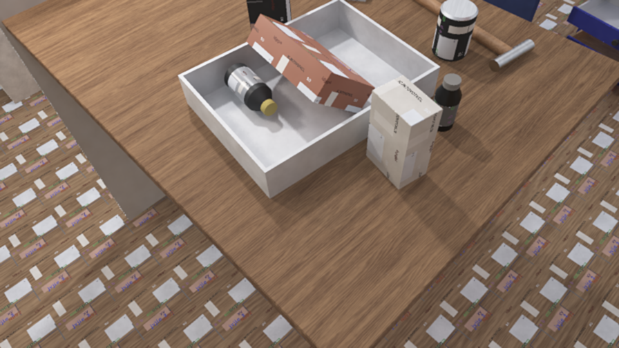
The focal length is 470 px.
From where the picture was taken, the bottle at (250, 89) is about 35.1 in away.
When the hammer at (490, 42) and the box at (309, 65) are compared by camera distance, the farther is the hammer.
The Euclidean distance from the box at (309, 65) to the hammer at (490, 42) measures 17.5 in.
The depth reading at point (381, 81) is 38.2 in.
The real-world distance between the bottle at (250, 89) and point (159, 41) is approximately 13.2 in.
